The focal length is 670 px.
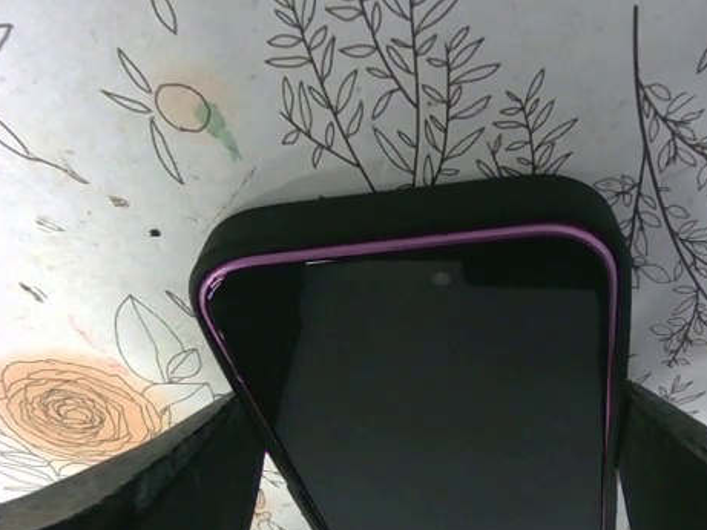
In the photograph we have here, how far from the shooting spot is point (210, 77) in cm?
10.5

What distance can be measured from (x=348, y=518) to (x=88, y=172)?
9.5 centimetres

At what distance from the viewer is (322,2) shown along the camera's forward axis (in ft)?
0.316

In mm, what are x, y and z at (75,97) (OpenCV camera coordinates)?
(-42, -25, 110)

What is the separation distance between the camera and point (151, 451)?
0.343ft

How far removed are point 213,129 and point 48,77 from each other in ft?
0.081

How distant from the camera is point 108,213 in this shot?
0.123 metres

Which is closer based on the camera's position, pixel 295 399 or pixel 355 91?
pixel 355 91

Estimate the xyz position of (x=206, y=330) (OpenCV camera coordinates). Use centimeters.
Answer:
(-2.5, 1.2, 11.9)

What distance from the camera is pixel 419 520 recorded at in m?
0.154

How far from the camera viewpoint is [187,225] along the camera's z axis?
12.3 centimetres

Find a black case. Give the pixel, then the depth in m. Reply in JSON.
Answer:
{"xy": [430, 414], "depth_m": 0.129}

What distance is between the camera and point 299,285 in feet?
0.365

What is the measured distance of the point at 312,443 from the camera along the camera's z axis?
0.452ft

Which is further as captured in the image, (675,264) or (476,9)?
(675,264)

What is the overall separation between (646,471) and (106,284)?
10.6 cm

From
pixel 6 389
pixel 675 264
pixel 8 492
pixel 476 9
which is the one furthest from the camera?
pixel 8 492

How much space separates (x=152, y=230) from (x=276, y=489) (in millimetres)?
85
